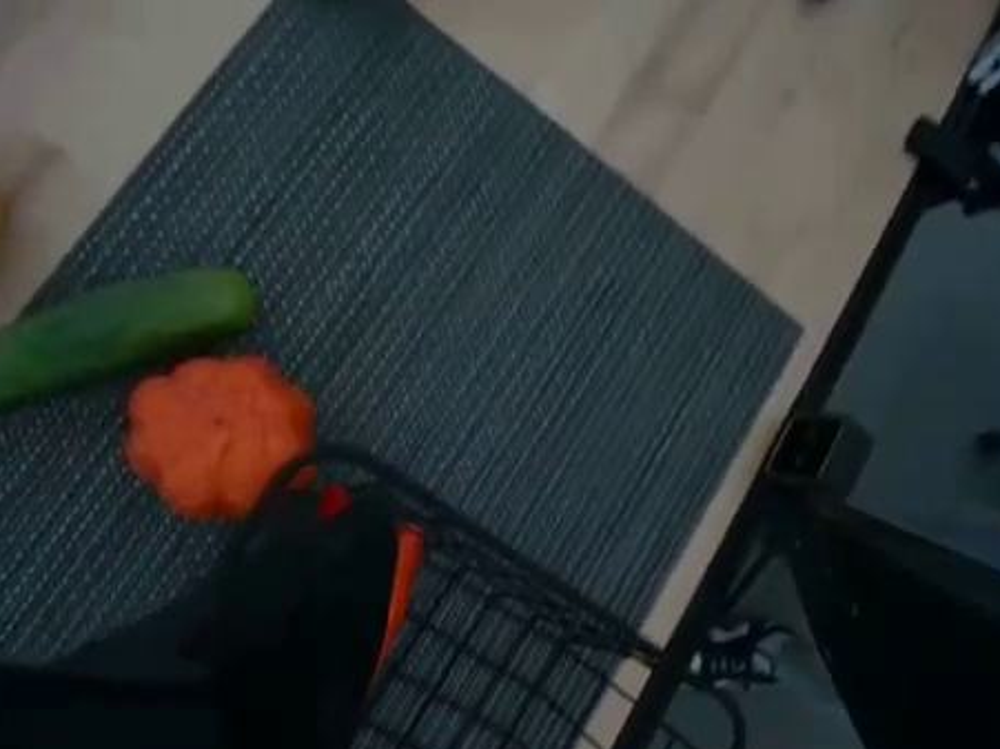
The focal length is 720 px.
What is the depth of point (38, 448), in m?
0.327
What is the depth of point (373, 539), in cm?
9.3
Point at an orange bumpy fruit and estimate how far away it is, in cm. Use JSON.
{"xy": [218, 435], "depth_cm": 30.1}
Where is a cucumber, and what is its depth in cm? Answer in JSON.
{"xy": [54, 353], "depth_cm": 30.3}
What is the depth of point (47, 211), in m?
0.330
